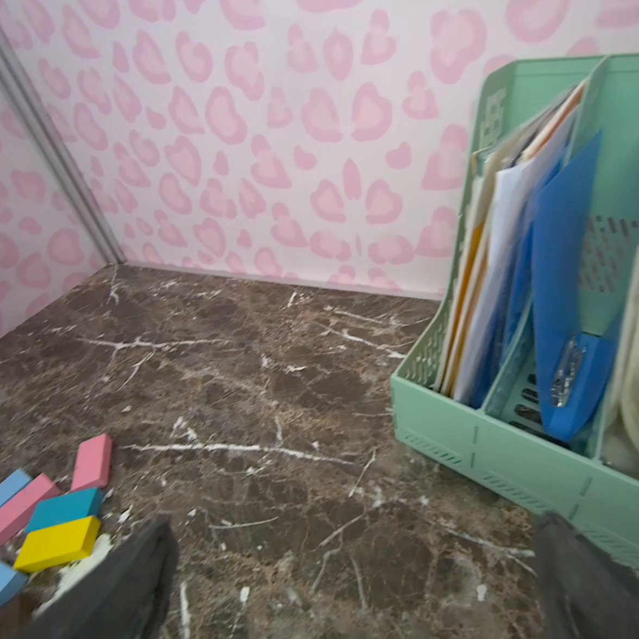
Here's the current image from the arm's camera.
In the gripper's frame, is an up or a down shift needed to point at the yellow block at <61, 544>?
down
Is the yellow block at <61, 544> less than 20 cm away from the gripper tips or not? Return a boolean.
false
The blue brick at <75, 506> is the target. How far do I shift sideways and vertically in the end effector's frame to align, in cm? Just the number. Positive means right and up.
[-28.0, -22.6]
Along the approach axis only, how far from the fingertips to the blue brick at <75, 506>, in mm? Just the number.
188
